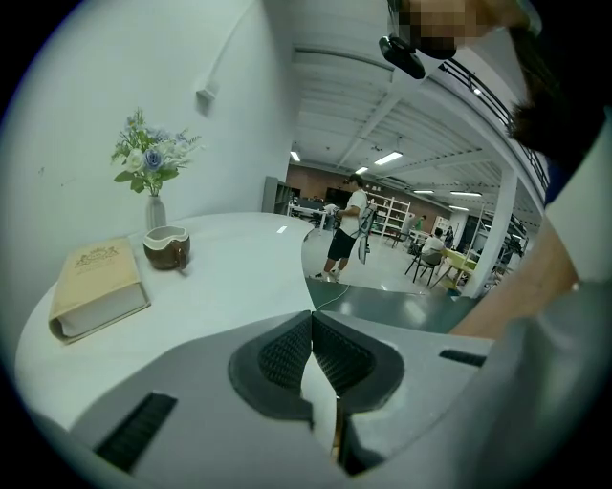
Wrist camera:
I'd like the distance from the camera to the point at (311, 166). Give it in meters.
4.39 meters
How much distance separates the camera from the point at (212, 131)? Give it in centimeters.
52 centimeters
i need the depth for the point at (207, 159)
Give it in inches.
22 inches
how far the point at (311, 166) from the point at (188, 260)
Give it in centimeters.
484 centimeters
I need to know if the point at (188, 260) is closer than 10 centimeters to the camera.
no
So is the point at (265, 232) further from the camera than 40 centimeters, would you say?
yes
